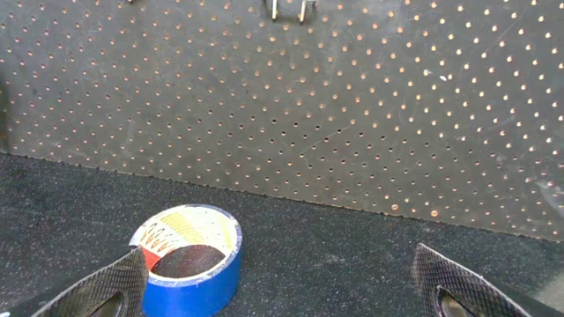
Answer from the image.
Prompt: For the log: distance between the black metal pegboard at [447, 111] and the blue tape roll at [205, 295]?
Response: Roughly 30.3cm

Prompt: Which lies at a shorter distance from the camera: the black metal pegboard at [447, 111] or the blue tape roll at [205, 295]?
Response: The blue tape roll

